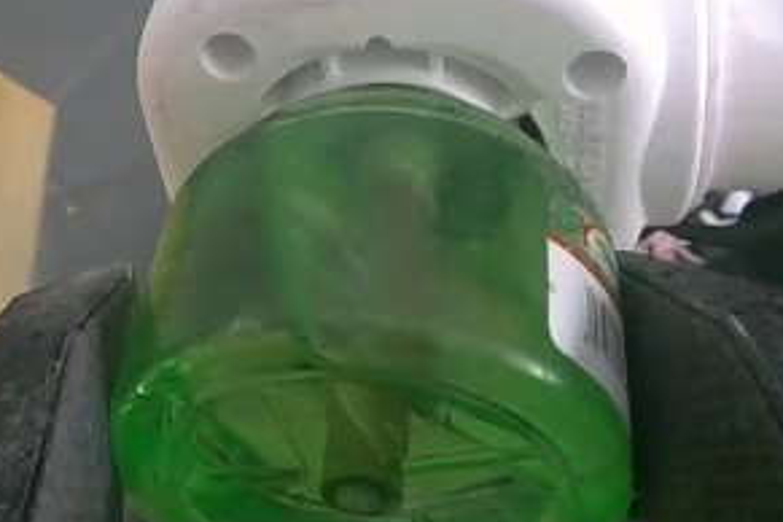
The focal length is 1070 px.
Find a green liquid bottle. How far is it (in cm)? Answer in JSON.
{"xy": [375, 415], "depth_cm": 8.1}
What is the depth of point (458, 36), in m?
0.102
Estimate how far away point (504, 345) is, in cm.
7.6
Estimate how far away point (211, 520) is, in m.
0.092
